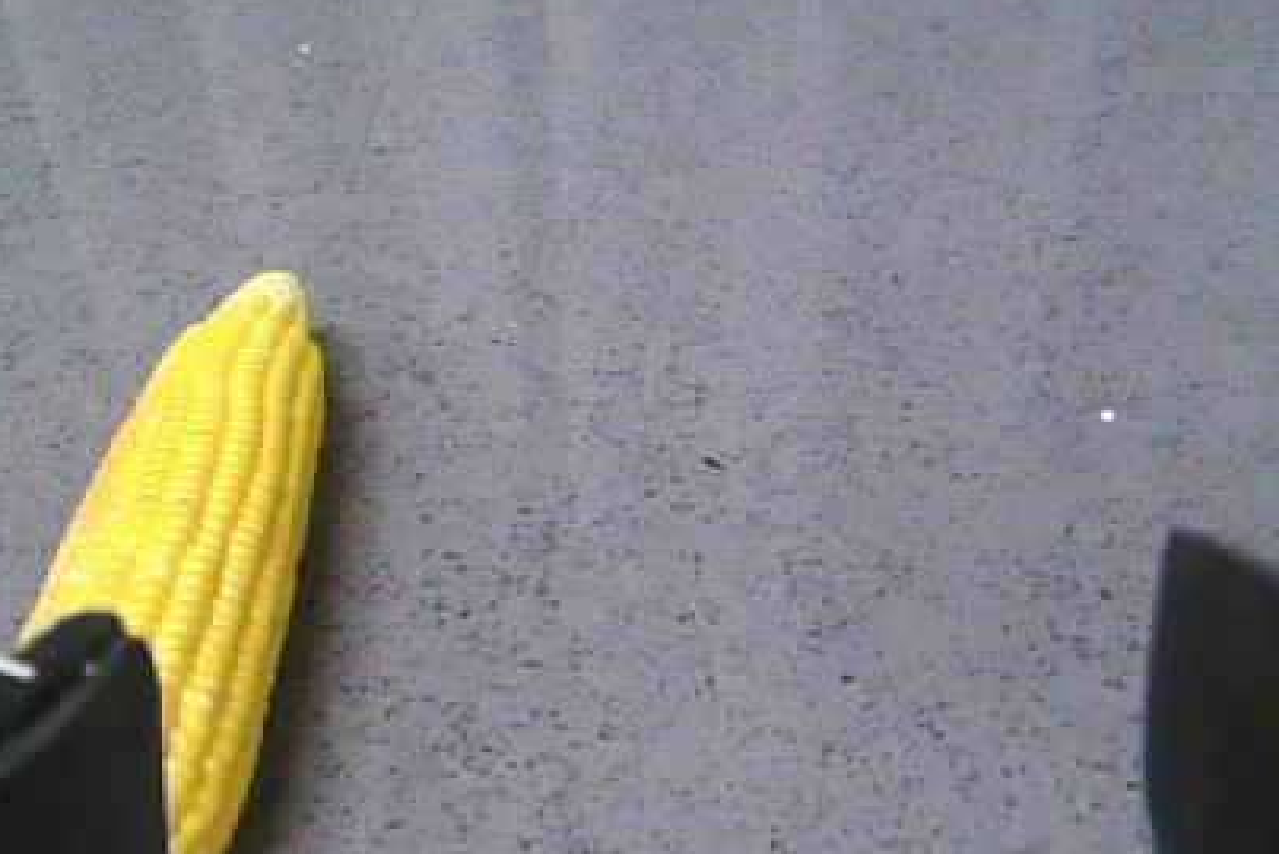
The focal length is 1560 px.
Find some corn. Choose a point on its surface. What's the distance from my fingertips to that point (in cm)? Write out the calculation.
Where the fingertips would meet: at (673, 712), depth ≈ 11.7 cm
Corn: at (182, 544), depth ≈ 31.5 cm
Forward = object depth - fingertip depth = 31.5 - 11.7 = 19.8 cm
Right of the fingertips ≈ -9.4 cm
Down from the fingertips ≈ 2.0 cm
Total distance = √(forward² + right² + down²) = √(19.8² + (-9.4)² + 2.0²) = 22.0 cm
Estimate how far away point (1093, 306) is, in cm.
45.2
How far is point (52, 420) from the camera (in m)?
0.415
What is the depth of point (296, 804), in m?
0.319
